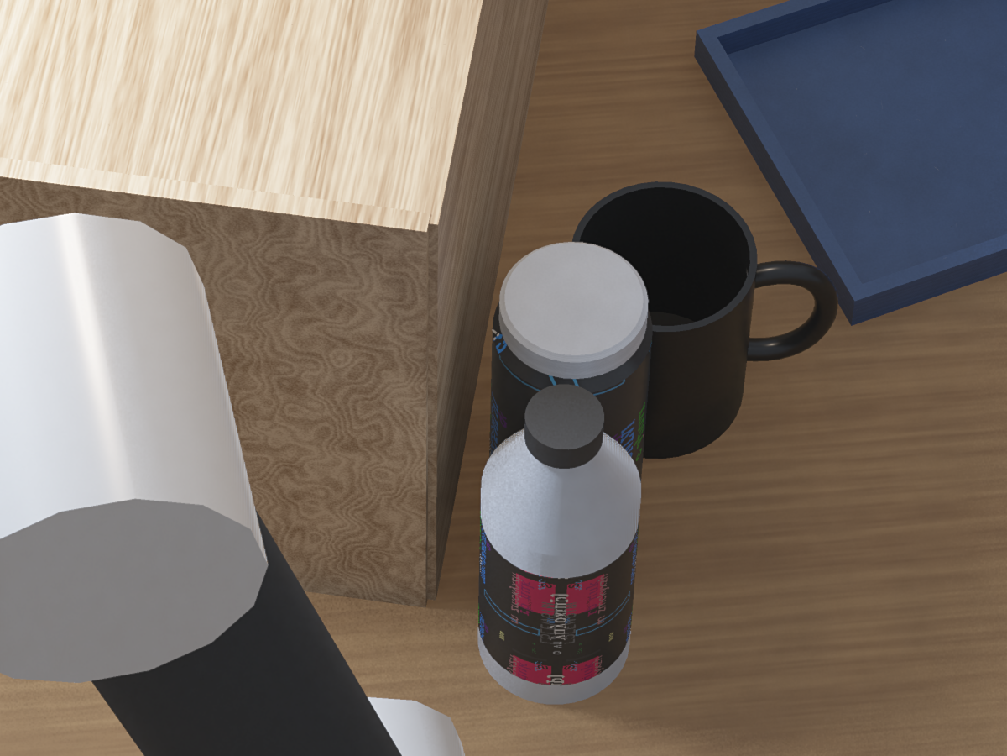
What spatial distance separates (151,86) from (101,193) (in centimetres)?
5.1

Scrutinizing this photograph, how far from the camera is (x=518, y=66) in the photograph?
1.808 meters

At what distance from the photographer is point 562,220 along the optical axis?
1.861 metres

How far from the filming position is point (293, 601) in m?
1.354

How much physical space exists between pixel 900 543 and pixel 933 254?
14.9cm

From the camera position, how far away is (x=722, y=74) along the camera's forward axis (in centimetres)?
188.6

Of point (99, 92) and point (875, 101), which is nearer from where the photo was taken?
point (99, 92)

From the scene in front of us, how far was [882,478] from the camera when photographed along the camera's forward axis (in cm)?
178.6

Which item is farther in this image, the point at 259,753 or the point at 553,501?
the point at 553,501

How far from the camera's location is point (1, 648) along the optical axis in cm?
125.7

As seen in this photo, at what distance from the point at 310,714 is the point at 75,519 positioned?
0.628 feet

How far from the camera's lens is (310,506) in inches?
66.76

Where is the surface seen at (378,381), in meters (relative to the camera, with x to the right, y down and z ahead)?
(-0.048, 0.001, 1.618)

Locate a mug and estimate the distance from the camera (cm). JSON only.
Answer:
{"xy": [695, 284], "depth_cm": 180.4}

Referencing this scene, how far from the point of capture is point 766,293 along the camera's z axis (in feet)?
6.036

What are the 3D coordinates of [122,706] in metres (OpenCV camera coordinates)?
(-0.121, 0.104, 1.349)

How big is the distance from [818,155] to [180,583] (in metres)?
0.690

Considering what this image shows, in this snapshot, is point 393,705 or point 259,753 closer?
point 259,753
